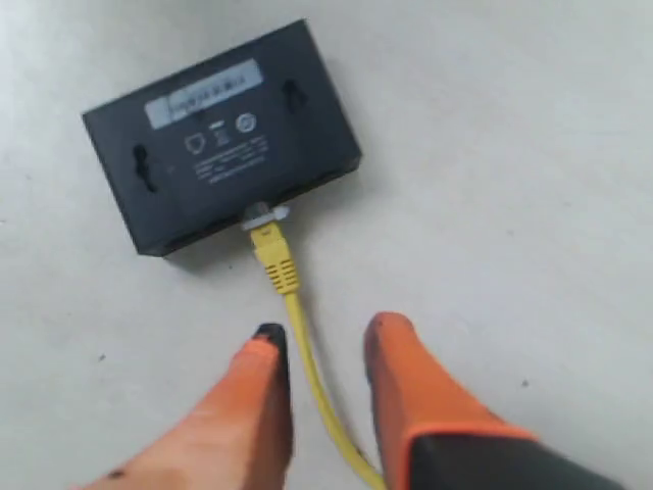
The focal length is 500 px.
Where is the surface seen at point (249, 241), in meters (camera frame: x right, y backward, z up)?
(-0.029, -0.195, -0.007)

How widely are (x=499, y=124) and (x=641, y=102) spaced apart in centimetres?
5.6

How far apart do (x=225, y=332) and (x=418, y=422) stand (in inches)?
5.24

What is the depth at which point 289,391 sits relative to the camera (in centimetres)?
8.5

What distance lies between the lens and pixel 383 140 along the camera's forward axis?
0.198m

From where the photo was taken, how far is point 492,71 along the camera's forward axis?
0.200m

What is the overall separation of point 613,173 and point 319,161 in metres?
0.115

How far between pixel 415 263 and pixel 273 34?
99 millimetres

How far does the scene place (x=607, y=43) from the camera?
20.0 cm

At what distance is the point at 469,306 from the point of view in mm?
191

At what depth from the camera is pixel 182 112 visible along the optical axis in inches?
6.93

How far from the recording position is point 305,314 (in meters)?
0.192

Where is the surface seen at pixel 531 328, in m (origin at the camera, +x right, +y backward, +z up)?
(0.077, -0.190, -0.039)

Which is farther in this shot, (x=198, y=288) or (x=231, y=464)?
(x=198, y=288)

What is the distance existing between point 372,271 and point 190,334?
2.89 inches

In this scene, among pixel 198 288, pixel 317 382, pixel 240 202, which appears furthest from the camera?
pixel 198 288

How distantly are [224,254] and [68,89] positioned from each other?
0.297 feet

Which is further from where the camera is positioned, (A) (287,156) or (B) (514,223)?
(B) (514,223)

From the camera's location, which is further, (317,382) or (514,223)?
(514,223)

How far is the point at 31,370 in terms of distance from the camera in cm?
19.1

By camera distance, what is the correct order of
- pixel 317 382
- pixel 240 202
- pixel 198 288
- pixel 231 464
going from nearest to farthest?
pixel 231 464
pixel 317 382
pixel 240 202
pixel 198 288

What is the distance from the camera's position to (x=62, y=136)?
199mm

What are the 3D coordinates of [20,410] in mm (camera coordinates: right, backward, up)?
(-114, -190, -70)
